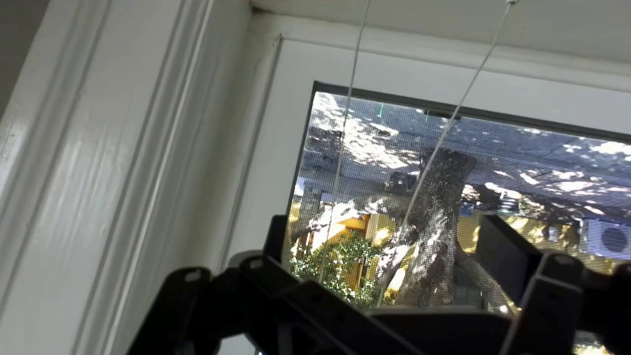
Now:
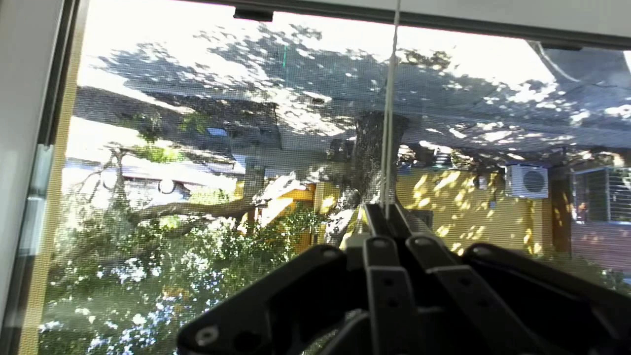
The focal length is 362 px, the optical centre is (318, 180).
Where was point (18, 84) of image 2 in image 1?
[275, 171]
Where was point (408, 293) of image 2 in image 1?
on the gripper
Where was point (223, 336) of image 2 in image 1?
on the gripper
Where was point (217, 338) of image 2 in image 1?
on the gripper
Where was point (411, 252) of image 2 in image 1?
on the gripper
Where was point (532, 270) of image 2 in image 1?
on the gripper
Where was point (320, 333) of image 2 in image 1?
on the gripper
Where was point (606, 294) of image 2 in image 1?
on the gripper
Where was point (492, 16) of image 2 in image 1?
out of view
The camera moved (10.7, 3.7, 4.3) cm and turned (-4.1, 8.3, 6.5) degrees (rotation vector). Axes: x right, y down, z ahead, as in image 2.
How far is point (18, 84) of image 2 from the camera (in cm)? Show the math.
In image 1: (275, 171)
Lens distortion: small
Without the rotation = (275, 171) rotated by (4.1, -8.3, -6.5) degrees = (218, 153)
Parallax in x = 218 - 18 = 200 px
Pixels from centre = 218 - 318 = -100 px
Depth = (focal length · move right - pixels from centre · move ahead) / parallax = (362 · 10.7 - (-100) · 4.3) / 200 = (3873.4 - (-430)) / 200 = 4303.4 / 200 = 21.5 cm
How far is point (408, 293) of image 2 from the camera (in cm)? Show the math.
In image 1: it moves with the camera, so can't triangulate
Depth by eye ≈ 9.3 cm
